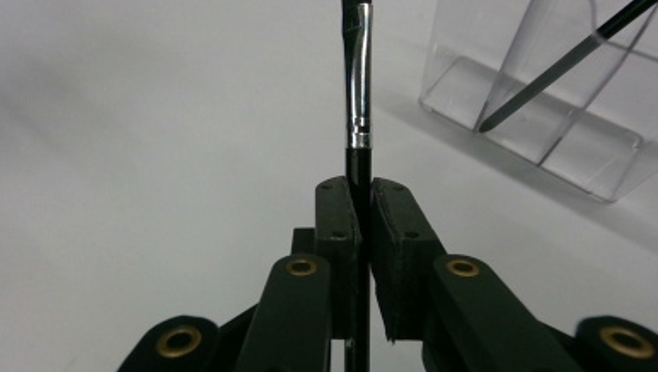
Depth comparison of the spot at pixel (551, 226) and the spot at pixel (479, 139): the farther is the spot at pixel (479, 139).
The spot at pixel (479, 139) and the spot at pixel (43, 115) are thirty centimetres apart.
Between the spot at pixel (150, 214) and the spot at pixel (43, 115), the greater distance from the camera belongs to the spot at pixel (43, 115).
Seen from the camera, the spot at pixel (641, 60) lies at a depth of fourteen centimetres.
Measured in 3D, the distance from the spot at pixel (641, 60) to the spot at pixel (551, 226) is nine centimetres.
